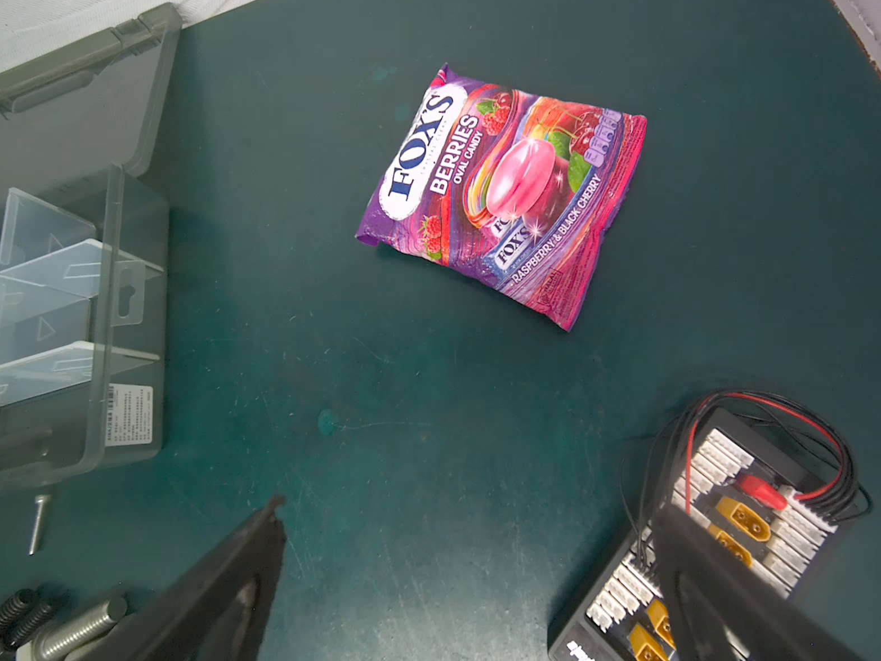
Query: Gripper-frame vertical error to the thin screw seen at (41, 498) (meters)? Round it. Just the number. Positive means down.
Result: 0.14
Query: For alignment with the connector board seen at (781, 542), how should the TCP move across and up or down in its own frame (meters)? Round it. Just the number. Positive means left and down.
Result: -0.14, 0.07
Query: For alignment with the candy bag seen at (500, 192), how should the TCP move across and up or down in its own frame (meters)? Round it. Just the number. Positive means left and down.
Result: -0.02, -0.05
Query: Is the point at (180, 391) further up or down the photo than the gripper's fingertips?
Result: up
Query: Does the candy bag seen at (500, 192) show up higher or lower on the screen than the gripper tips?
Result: higher
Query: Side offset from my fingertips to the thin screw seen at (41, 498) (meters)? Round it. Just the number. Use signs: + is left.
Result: 0.29
